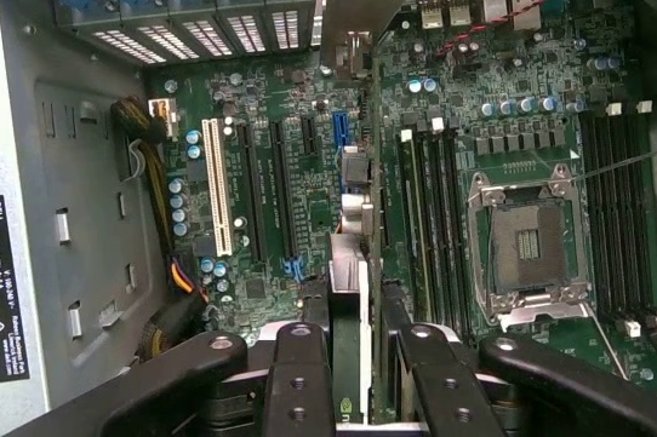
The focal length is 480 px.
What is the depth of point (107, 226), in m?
0.23
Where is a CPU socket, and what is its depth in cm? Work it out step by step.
Location: (526, 242)
Endpoints: (519, 183), (535, 316)
Size in the image = sqrt((535 - 519)^2 + (316 - 183)^2) = 134 px
True size: about 8.7 cm
Depth = focal length * true size / size in the image = 480 * 8.7 / 134 = 31.2 cm
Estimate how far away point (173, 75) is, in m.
0.31
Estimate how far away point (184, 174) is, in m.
0.31
